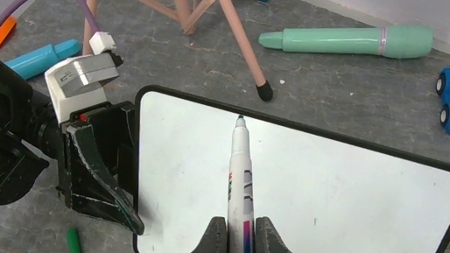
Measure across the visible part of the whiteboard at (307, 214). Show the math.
True size: about 29.5 cm
Edge pixels: (138, 171), (443, 250)
Apparent size = sqrt((443 - 138)^2 + (250 - 171)^2) = 315 px
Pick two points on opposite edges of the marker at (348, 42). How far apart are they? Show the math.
True size: about 23.2 cm
Edge pixels: (259, 42), (432, 42)
Apparent size = 432 - 259 = 173 px
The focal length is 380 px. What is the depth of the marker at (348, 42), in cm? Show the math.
Depth = focal length * true size / apparent size = 380 * 23.2 / 173 = 51.0 cm
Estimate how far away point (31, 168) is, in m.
0.416
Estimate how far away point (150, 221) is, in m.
0.418
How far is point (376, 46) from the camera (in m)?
0.514
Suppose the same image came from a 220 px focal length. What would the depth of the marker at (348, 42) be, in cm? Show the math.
Depth = focal length * true size / apparent size = 220 * 23.2 / 173 = 29.5 cm
